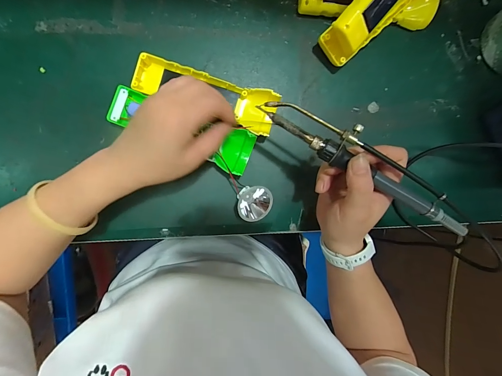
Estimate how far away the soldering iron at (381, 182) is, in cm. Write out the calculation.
Edge pixels: (270, 120), (466, 228)
Real size parallel to the image plane ≈ 20.4 cm
Size in the image = √((466 − 270)² + (228 − 120)²) = 224 px
Focal length ≈ 270 px
Depth = focal length × real size ÷ size in the image = 270 × 20.4 ÷ 224 = 24.6 cm
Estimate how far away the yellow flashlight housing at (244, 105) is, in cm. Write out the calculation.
Edge pixels: (132, 77), (271, 122)
Real size parallel to the image plane ≈ 17.0 cm
Size in the image = √((271 − 132)² + (122 − 77)²) = 146 px
Depth = focal length × real size ÷ size in the image = 270 × 17.0 ÷ 146 = 31.4 cm
